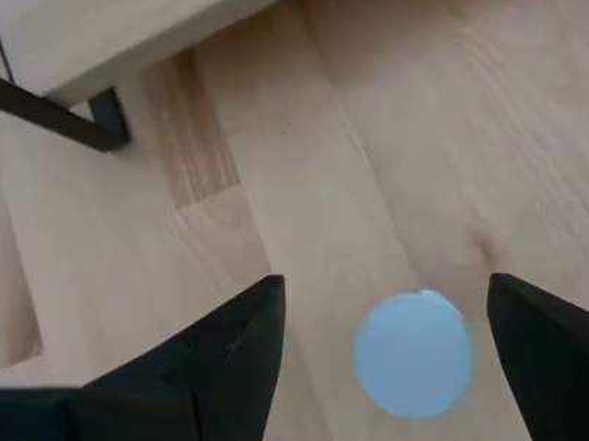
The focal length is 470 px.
Input: Between the point at (345, 110) and the point at (491, 344), what's the distance (m)?
Output: My estimate is 0.097 m.
Input: How far away from the viewer does the point at (507, 314) sit (m)?
Output: Maybe 0.092 m.
Input: What is the depth value of the point at (345, 110) (m)?
Output: About 0.172 m from the camera.
Input: What is the distance between the point at (507, 249) and the point at (236, 117), measured point to point (m)?
Output: Looks like 0.110 m.
Input: What's the extra depth of the point at (113, 221) beyond the point at (507, 249) (m)?
Output: By about 0.035 m.
